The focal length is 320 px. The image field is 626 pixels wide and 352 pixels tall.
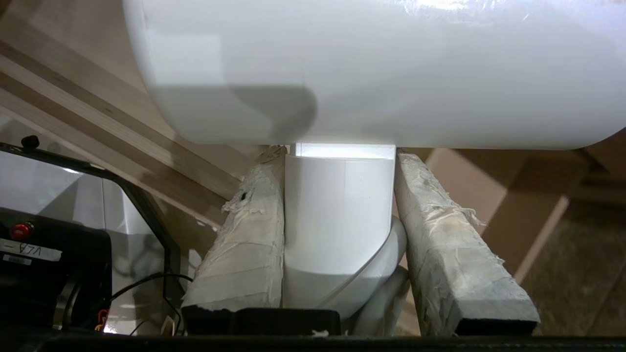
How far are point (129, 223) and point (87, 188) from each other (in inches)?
3.45

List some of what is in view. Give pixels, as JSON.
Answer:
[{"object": "hair dryer", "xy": [342, 73]}]

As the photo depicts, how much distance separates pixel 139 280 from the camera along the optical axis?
1.891 feet

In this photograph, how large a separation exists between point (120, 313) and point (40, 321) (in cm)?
12.8

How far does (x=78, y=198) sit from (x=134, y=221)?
0.305ft

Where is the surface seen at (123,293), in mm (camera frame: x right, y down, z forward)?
(-343, 210, 571)

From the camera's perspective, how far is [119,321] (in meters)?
0.57

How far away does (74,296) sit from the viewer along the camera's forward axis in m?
0.55

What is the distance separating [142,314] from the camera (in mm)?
585

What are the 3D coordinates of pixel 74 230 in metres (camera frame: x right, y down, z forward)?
(-0.404, 0.090, 0.533)

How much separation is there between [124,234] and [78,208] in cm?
8.3

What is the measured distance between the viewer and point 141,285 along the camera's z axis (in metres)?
0.58

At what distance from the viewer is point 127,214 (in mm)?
557

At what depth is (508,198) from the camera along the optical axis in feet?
2.08

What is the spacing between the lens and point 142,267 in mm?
581
